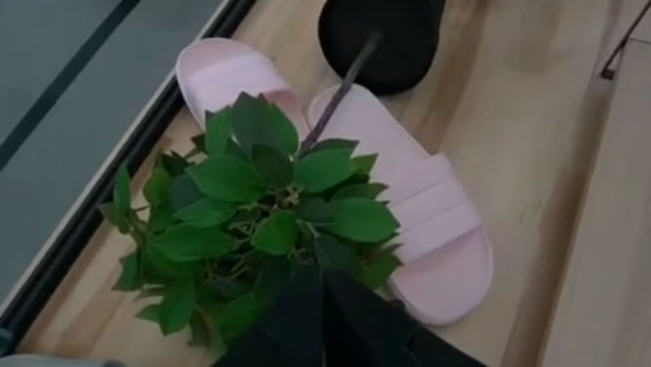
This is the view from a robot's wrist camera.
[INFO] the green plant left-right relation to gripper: Left
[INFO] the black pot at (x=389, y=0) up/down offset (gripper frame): Up: 8.2 centimeters
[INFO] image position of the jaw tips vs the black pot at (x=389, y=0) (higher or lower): Lower
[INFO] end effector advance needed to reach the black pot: 39.1 centimeters
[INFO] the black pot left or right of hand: Right
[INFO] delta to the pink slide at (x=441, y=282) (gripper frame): Right: 12.3 centimeters, then down: 13.8 centimeters, then forward: 26.2 centimeters
